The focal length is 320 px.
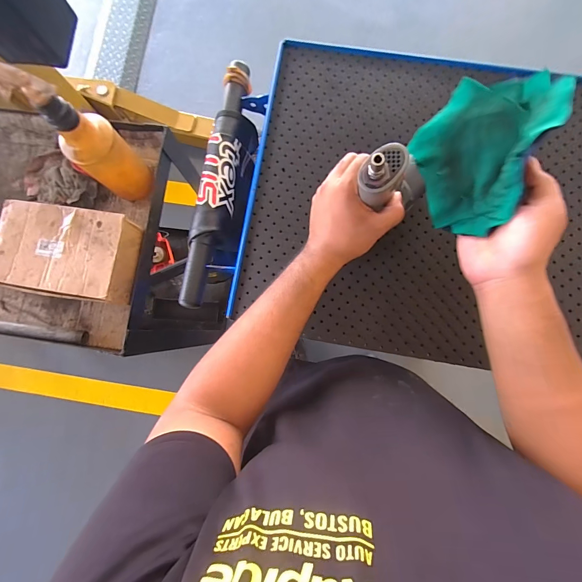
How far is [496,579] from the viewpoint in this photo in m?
0.17

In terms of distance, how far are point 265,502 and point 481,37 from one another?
7.730ft

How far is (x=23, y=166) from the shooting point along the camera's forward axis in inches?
26.68

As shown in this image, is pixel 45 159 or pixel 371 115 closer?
pixel 371 115

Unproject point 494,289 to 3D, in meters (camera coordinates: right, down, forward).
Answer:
(0.201, -0.002, 0.318)

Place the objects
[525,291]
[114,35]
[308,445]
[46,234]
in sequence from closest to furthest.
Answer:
[308,445]
[525,291]
[46,234]
[114,35]

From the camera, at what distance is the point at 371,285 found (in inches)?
18.67

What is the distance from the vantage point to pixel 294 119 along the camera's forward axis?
1.672 ft

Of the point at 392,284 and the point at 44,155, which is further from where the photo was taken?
the point at 44,155

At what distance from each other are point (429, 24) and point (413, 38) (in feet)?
0.34

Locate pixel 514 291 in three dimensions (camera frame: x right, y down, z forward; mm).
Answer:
(208, 0, 301)

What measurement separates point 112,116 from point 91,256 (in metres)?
1.16

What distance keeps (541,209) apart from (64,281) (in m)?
0.68

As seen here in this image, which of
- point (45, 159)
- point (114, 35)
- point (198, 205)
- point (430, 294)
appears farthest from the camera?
point (114, 35)

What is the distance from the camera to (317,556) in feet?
0.54

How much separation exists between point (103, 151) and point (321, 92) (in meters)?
0.36

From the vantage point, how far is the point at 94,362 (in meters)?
1.44

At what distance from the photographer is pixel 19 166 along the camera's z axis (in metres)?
0.68

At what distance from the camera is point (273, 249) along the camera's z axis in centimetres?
48.1

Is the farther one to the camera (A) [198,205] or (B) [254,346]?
(A) [198,205]

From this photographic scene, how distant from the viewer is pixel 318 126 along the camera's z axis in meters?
0.50

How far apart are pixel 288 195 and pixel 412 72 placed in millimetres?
283

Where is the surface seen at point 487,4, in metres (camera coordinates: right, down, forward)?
(1.014, -1.480, 1.667)
